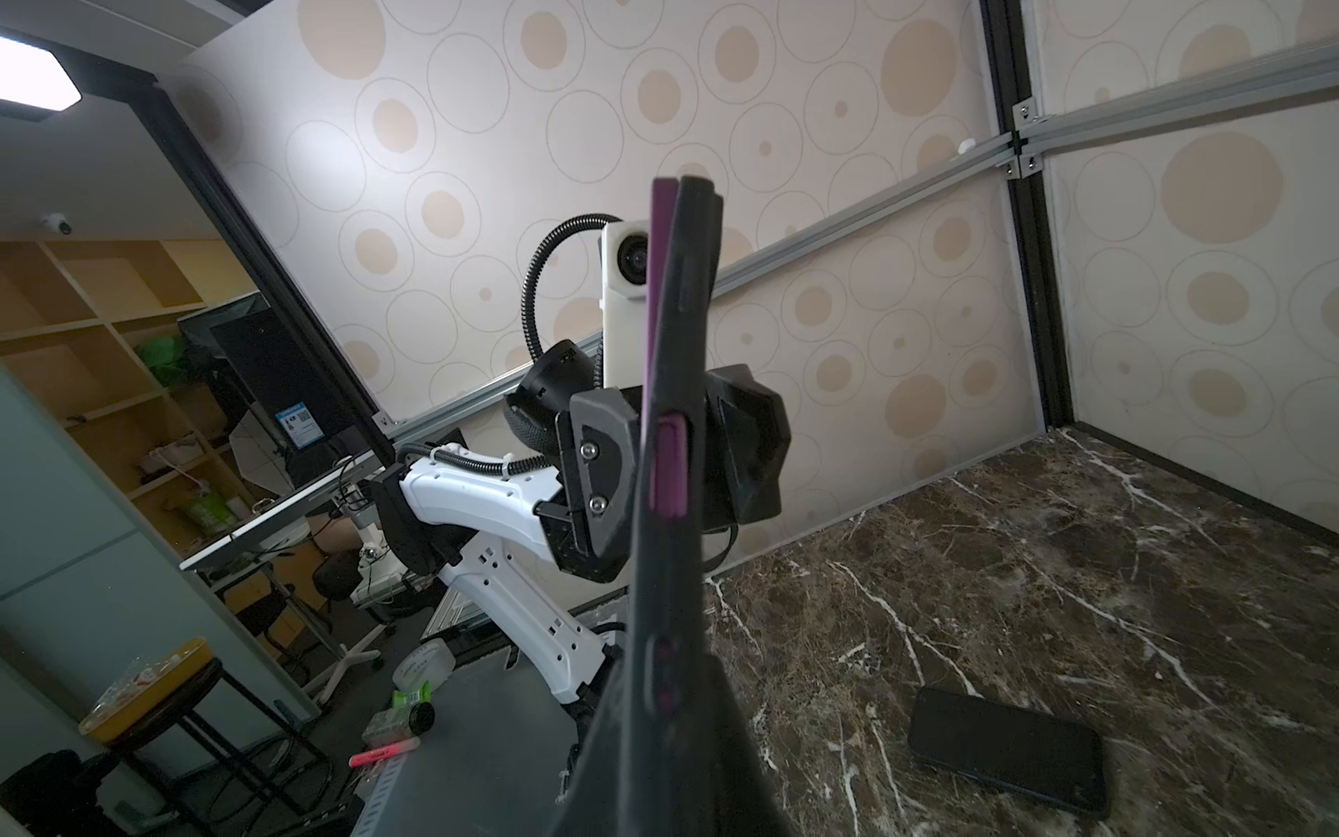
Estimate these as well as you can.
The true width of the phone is 2.9 inches.
